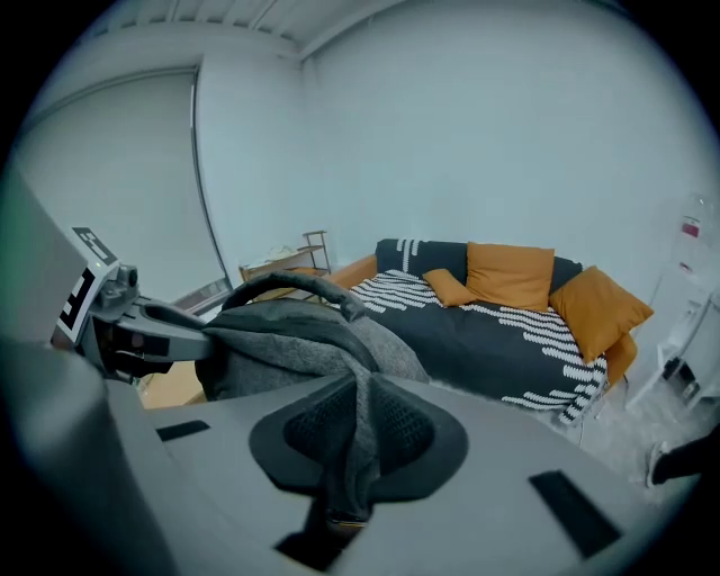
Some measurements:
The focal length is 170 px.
The spot at pixel column 363, row 192 lies at roughly 1.56 m from the camera.
distance from the spot at pixel column 405, row 208 to the spot at pixel column 363, row 192 is roughly 0.47 m
Between the spot at pixel column 390, row 206 and the spot at pixel column 504, row 233, the lens is nearest to the spot at pixel column 504, row 233.
Weighing the spot at pixel column 518, row 258 against the spot at pixel column 405, row 208 for camera distance, the nearer is the spot at pixel column 518, row 258.
The spot at pixel column 434, row 214 is at a depth of 1.26 m.
Measured from the camera, the spot at pixel column 222, row 207 is 1.12 m away.
